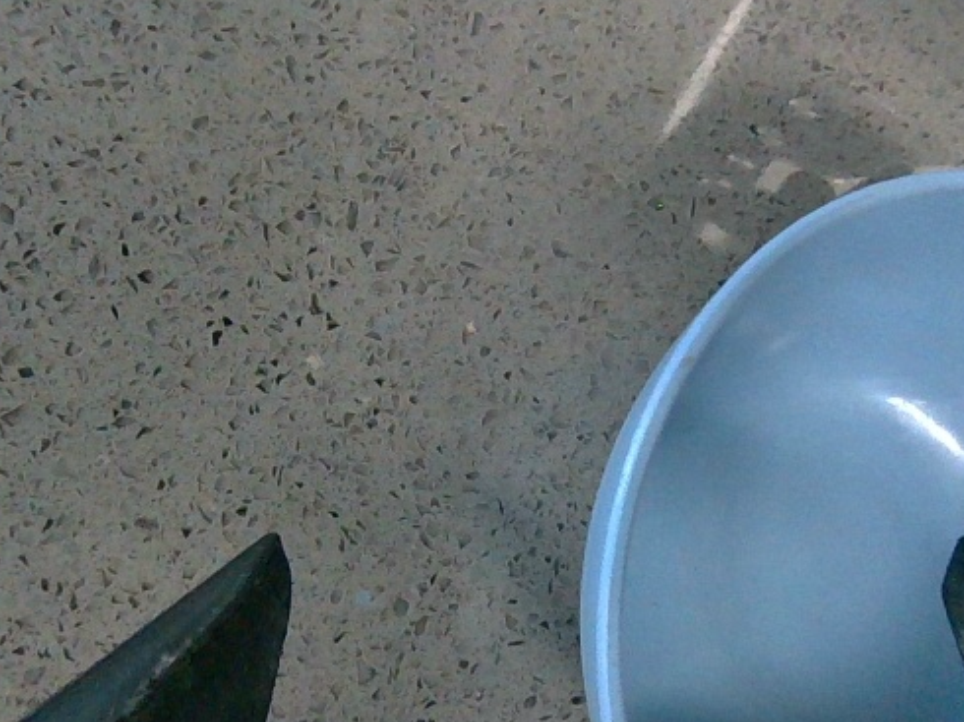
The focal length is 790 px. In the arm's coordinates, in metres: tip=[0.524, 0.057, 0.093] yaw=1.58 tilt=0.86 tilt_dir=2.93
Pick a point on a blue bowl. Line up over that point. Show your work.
Blue bowl: at (927, 368)
Spot straight below the gripper: (605, 564)
Error right in the picture ~ 0.078 m
Error up in the picture ~ 0.044 m
Picture right, in the arm's axes = (cos(yaw), sin(yaw)) = (cos(1.58), sin(1.58)) = (-0.009, 1.000)
Picture up, in the arm's axes = (-sin(yaw), cos(yaw)) = (-1.000, -0.009)
Move = error right * picture right + error up * picture up = 0.078 * (-0.009, 1.000) + 0.044 * (-1.000, -0.009) = (-0.045, 0.078) m
Target = tip + move = (0.524, 0.057) + (-0.045, 0.078) = (0.479, 0.135) m
Length of the move = sqrt((-0.045)**2 + 0.078**2) = 0.090 m
Lined up before moving (within 0.02 m)? 0.090 >= 0.02, so no
